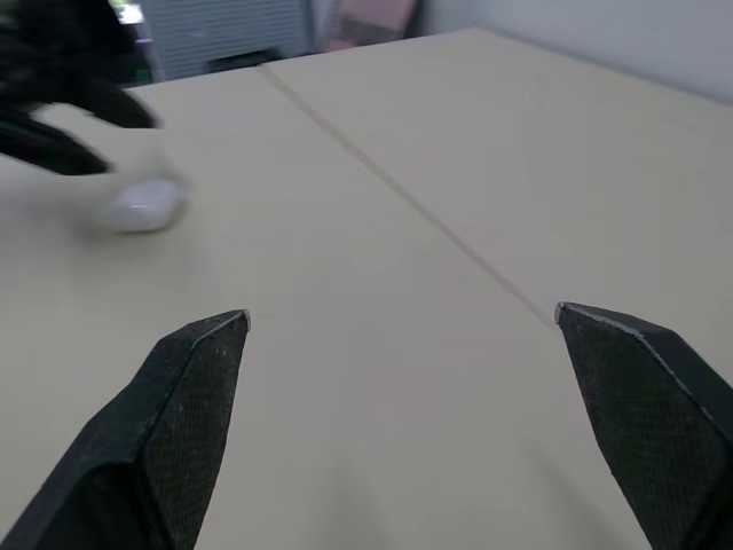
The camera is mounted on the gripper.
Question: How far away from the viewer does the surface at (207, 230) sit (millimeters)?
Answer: 328

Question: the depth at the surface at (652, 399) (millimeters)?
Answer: 69

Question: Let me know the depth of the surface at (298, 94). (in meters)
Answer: 0.561

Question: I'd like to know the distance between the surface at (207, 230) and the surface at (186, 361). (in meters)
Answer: 0.277

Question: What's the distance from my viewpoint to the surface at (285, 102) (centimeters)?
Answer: 53.8

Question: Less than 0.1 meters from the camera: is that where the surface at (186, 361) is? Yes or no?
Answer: Yes.

